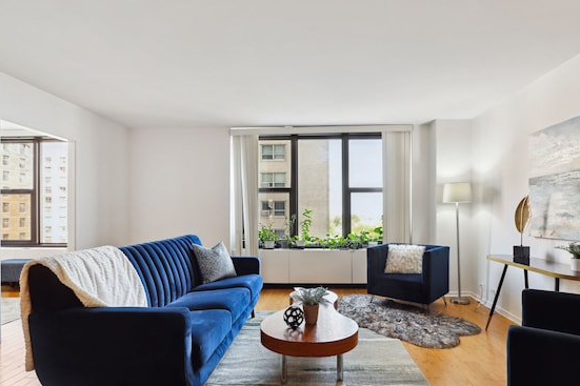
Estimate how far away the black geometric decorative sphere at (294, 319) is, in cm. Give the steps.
Edge pixels: (293, 305), (293, 330)
True size ≈ 16.7 cm
Size in pixels = 330 - 305 = 25 px
Focal length ≈ 340 px
Distance = focal length * true size / size in pixels = 340 * 16.7 / 25 = 227.1 cm
